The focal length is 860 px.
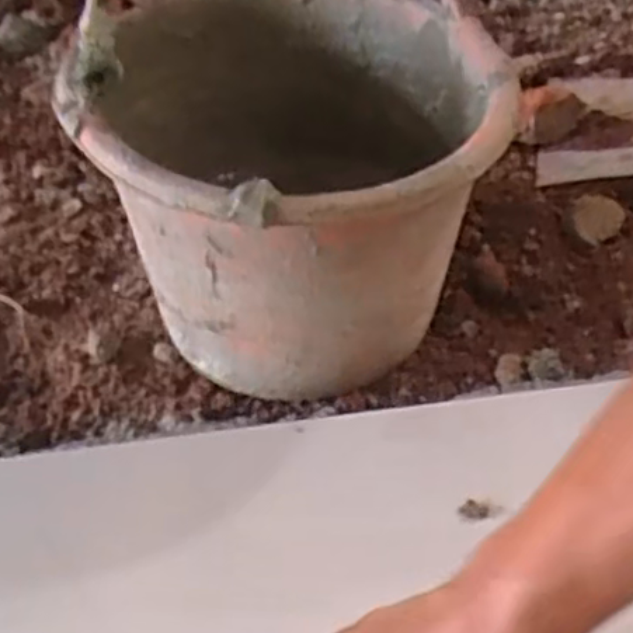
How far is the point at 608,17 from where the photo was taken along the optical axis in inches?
37.37

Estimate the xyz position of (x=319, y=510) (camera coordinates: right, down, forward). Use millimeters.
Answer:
(2, 103, 476)

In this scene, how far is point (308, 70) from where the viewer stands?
62.7cm

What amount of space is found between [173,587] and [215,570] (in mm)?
22

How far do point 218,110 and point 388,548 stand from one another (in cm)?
34.6

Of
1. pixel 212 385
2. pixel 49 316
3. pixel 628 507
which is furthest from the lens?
pixel 49 316

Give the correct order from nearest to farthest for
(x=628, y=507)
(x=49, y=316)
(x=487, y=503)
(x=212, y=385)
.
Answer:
(x=628, y=507) < (x=487, y=503) < (x=212, y=385) < (x=49, y=316)

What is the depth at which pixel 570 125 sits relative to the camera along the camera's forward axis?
762 millimetres

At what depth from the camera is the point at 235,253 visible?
0.44 meters

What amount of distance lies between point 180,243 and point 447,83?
8.43 inches

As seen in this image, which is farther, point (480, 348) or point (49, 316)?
point (49, 316)

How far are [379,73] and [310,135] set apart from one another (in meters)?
0.09

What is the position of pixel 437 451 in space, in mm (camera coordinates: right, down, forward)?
(67, 74, 484)

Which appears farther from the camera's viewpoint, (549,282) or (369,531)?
(549,282)

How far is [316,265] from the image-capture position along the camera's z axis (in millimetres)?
442

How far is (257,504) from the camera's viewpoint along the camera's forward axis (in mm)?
482

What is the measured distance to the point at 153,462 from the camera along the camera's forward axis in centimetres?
51.3

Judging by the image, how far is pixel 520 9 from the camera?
3.222ft

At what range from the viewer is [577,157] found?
28.09 inches

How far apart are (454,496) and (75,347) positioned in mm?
308

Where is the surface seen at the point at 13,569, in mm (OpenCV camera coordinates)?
(-160, 132, 480)

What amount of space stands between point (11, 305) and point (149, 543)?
0.29 metres

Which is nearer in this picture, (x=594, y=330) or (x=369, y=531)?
(x=369, y=531)
